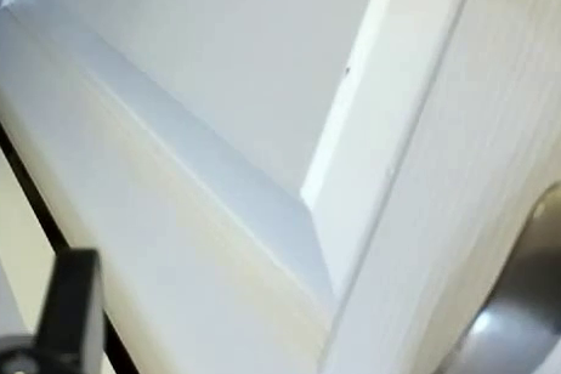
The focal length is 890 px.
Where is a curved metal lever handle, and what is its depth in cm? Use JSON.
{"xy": [513, 333], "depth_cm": 16.6}
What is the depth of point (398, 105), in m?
0.28
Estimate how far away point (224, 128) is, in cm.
38.7
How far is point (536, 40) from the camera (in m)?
0.23
